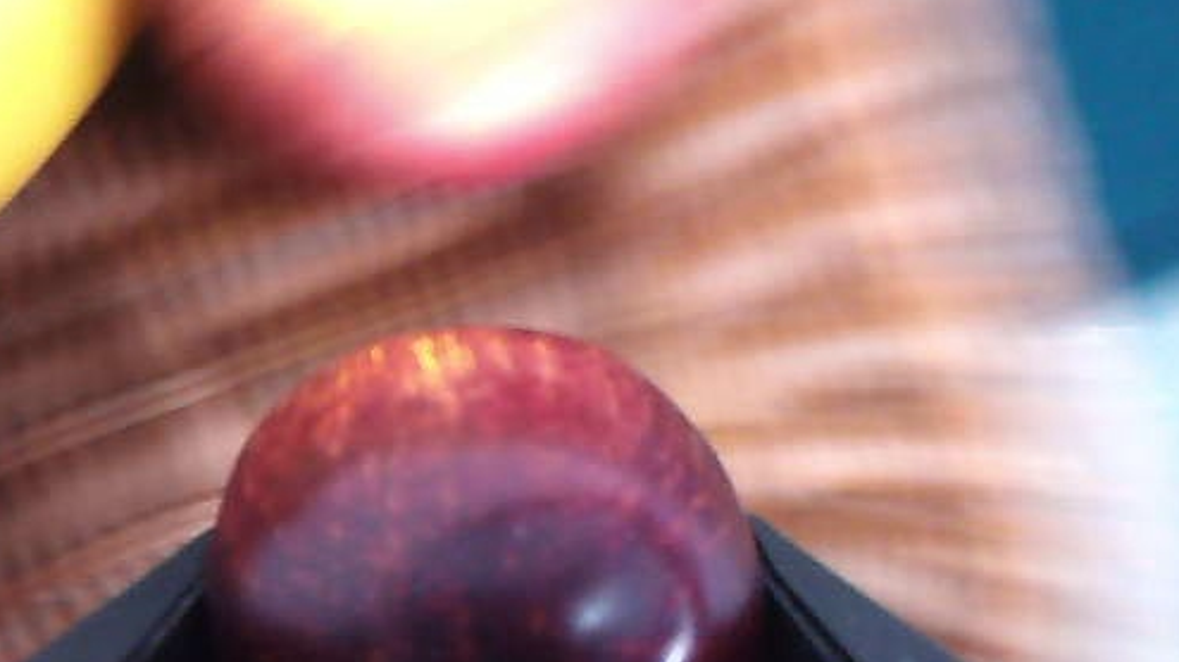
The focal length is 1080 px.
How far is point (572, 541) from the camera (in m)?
0.093
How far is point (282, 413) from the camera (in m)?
0.109
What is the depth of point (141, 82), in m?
0.183
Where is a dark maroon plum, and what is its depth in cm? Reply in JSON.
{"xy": [487, 572], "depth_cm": 9.2}
